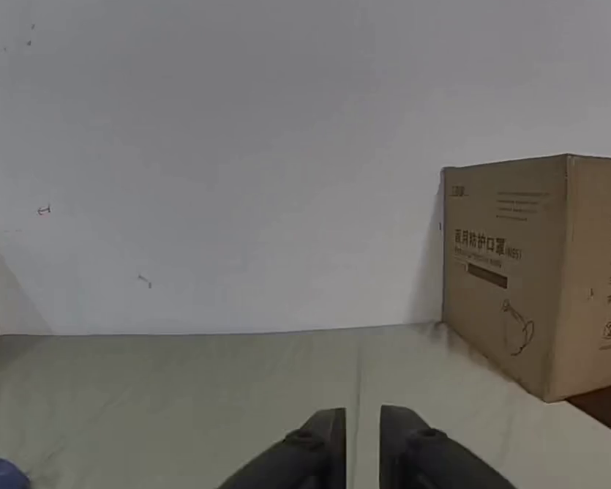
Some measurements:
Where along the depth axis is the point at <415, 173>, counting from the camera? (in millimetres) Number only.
1229
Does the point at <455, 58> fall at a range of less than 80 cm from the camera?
no
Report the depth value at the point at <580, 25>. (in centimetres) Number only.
120.3
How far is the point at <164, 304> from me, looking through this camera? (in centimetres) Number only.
121.2
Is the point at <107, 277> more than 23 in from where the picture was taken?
yes
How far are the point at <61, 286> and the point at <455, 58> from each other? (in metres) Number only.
1.442
